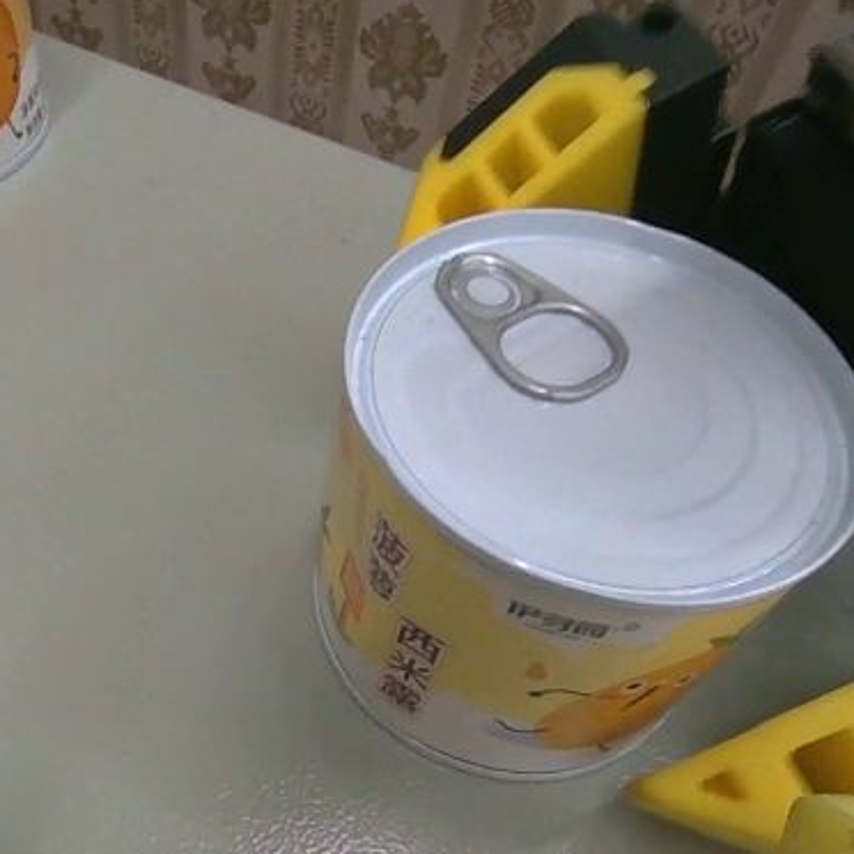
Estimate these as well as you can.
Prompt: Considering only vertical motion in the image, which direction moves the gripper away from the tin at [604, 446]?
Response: down

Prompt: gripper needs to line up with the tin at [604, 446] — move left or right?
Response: right

